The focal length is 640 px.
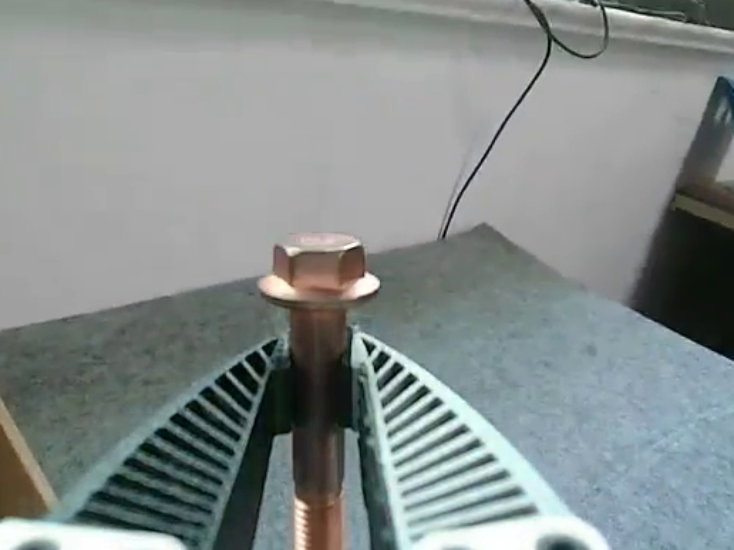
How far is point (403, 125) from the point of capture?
22.75 inches

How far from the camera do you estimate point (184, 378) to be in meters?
0.396

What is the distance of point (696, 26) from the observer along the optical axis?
0.880 metres

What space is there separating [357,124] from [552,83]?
295mm

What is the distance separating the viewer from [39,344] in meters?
0.395

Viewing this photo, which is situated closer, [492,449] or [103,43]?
[492,449]

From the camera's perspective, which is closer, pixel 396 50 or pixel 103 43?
pixel 103 43

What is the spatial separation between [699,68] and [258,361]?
3.497ft

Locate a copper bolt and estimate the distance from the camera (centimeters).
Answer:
(322,383), 11.7 centimeters

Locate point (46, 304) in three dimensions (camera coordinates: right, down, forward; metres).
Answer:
(-0.210, 0.020, 0.412)

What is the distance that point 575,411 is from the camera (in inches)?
18.31

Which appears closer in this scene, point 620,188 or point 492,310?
point 492,310

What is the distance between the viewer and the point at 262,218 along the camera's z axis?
0.507 metres

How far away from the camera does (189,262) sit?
18.77 inches

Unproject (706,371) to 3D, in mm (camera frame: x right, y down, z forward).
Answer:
(282, 80, 554)

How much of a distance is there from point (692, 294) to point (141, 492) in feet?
4.783

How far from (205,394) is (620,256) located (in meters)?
1.088

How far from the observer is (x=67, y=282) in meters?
0.415
